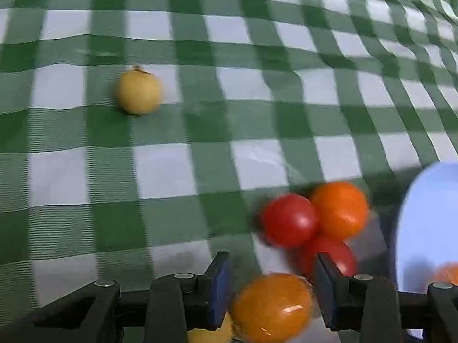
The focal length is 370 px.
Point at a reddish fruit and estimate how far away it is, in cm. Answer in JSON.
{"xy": [289, 217], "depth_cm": 19.9}
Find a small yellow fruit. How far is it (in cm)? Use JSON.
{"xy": [137, 87], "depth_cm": 19.0}
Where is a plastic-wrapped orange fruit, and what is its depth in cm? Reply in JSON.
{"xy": [270, 310], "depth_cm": 14.6}
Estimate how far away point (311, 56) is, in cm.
29.0
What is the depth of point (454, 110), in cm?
34.9
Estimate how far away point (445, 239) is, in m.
0.261
